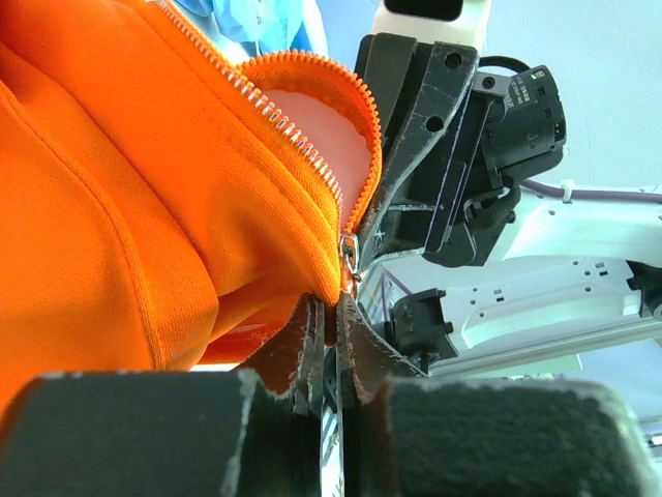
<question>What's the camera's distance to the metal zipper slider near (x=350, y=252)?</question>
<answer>14.5 cm</answer>
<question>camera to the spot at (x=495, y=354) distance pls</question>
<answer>74.5 cm</answer>
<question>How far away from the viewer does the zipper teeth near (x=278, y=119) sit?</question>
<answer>11.0 cm</answer>
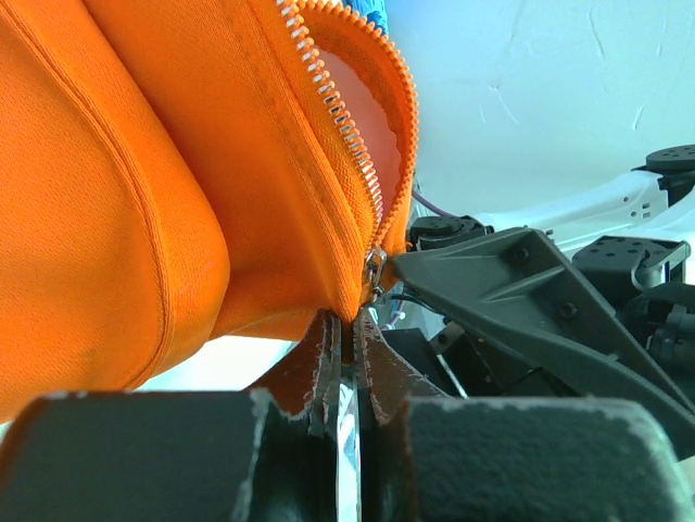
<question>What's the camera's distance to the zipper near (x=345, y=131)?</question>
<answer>10.9 cm</answer>
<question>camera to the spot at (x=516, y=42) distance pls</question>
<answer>61.9 cm</answer>
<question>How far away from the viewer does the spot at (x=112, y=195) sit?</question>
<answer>10.7 cm</answer>
